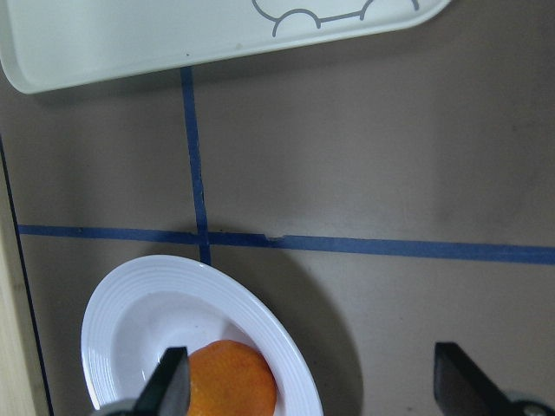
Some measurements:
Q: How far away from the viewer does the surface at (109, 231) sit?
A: 35.3 cm.
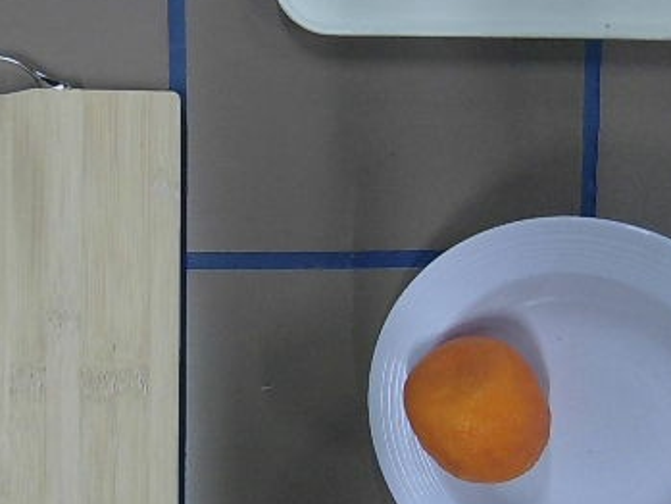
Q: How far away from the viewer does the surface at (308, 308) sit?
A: 52.1 cm.
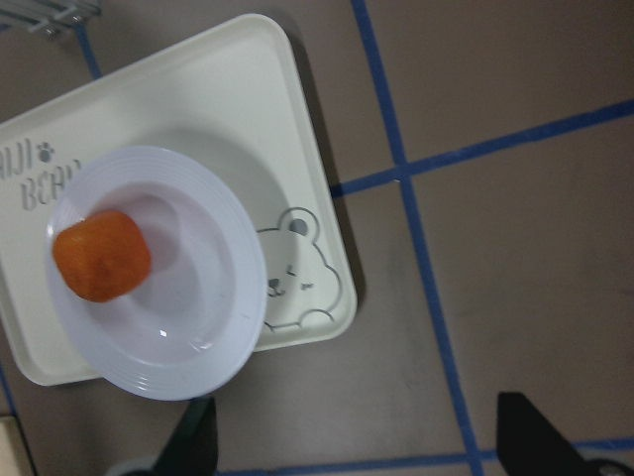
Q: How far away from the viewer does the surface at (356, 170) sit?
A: 36.0 cm.
